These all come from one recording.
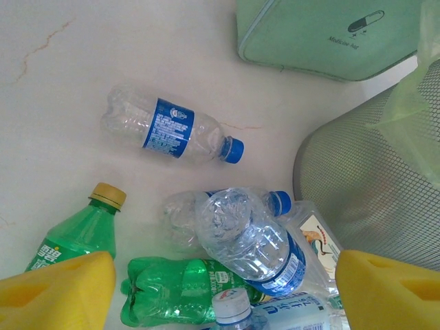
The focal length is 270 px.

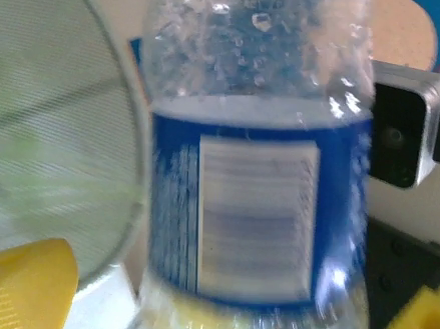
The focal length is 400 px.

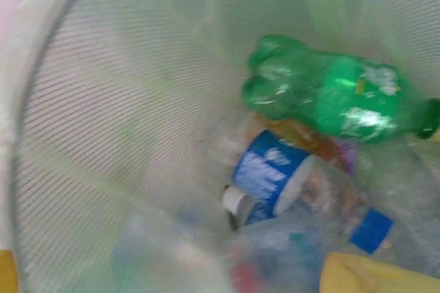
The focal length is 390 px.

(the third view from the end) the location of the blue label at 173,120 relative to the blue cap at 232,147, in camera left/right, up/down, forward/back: 6.2 cm to the left, 2.6 cm up and 4.0 cm back
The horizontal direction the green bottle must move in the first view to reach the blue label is right.
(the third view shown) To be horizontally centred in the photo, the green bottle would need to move left.
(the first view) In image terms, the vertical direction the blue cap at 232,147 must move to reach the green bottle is down.
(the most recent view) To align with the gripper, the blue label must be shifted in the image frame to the left.
